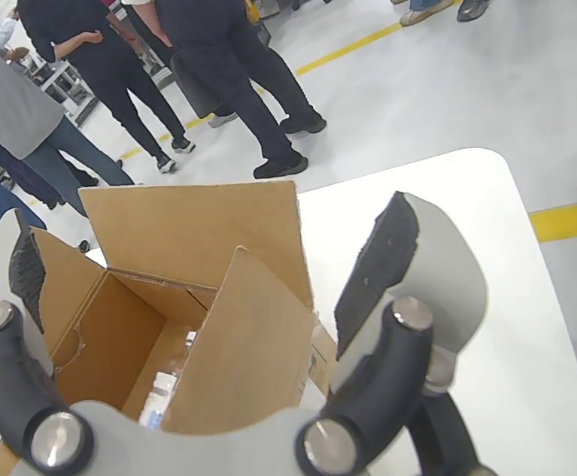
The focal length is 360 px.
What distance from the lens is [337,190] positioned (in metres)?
0.64

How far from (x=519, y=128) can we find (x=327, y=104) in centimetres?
97.7

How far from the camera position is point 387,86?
192.0 centimetres

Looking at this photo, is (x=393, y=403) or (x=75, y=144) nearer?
(x=393, y=403)

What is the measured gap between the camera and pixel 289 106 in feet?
5.86

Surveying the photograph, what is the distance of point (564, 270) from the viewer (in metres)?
1.09

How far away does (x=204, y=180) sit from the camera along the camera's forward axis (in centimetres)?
226.3

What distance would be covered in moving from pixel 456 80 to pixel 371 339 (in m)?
1.92

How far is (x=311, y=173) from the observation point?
1.79 metres

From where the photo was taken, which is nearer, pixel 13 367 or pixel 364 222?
pixel 13 367

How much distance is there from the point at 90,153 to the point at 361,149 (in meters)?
1.54

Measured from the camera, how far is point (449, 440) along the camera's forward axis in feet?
0.27

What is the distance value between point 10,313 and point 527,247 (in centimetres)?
49.7

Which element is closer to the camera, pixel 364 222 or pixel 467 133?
pixel 364 222

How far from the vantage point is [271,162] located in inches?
70.94

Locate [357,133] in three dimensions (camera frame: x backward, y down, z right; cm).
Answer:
(-180.5, -50.1, 32.1)

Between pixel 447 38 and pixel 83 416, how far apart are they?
2.30 metres

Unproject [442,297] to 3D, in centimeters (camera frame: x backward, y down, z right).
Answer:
(-8.9, 1.3, 3.3)

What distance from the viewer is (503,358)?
0.40 meters

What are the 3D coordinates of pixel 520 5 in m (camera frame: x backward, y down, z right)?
(-1.802, -1.103, 1.122)

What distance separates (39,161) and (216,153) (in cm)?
112.6

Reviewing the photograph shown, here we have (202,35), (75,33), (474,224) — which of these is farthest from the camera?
(75,33)

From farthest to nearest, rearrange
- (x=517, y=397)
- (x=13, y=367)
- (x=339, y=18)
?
(x=339, y=18), (x=517, y=397), (x=13, y=367)
